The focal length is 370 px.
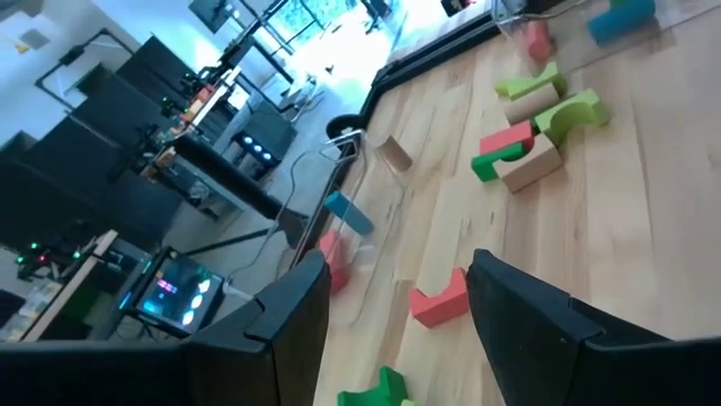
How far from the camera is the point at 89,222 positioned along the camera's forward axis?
9.805ft

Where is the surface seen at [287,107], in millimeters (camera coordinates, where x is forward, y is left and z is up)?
(4117, 861, 1114)

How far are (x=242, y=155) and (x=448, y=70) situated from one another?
3.19 m

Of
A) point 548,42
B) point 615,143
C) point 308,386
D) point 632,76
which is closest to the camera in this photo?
point 308,386

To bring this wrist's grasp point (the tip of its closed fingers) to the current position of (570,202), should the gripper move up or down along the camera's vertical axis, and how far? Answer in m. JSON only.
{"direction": "up", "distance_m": 0.023}

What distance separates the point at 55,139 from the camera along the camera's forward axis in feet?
10.51

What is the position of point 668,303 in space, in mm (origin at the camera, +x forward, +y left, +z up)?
(249, -210, -67)

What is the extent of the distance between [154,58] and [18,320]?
2.73 m

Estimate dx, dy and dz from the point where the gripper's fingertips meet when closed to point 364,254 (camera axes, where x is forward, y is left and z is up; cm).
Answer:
(39.8, 1.0, -4.7)

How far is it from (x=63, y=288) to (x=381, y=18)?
3.79 metres

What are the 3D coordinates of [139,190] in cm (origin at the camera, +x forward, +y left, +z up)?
(358.9, 222.9, 16.2)

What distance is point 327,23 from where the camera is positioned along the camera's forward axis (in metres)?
4.50

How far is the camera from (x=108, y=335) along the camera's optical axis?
241.1 cm

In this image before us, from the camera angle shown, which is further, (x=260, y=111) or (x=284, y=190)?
(x=260, y=111)

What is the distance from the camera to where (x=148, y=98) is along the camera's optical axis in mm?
3737

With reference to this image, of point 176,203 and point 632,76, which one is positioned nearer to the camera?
point 632,76

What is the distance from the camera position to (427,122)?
615 mm

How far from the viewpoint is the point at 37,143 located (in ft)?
10.23

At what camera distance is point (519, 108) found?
438mm

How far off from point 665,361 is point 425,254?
39.2cm

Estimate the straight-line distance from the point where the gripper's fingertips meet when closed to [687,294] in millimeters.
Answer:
254

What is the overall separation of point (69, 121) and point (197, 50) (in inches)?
58.15

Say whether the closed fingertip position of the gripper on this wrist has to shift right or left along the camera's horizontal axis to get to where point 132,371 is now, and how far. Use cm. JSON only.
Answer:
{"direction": "left", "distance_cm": 3.3}

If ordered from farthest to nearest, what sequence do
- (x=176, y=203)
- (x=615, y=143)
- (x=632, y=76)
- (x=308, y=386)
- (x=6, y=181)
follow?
(x=176, y=203)
(x=6, y=181)
(x=632, y=76)
(x=615, y=143)
(x=308, y=386)

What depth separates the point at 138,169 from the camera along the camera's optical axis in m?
3.56

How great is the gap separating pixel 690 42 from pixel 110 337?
10.086ft

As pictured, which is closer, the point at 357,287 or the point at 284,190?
the point at 357,287
